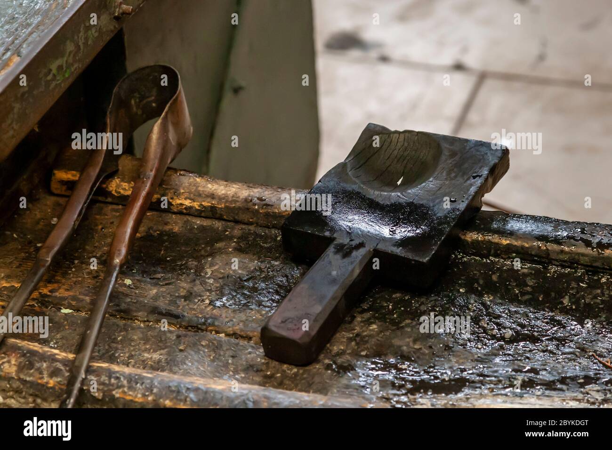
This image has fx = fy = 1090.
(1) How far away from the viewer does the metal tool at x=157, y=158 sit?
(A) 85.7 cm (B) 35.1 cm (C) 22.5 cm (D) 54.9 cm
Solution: (A)
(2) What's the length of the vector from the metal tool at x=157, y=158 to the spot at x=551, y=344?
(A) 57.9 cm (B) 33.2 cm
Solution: (B)
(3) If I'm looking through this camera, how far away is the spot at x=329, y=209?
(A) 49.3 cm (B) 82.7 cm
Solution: (B)
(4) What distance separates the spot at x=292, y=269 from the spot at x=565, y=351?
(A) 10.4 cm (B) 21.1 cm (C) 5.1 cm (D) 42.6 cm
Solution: (B)
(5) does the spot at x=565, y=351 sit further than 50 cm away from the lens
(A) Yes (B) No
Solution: (A)
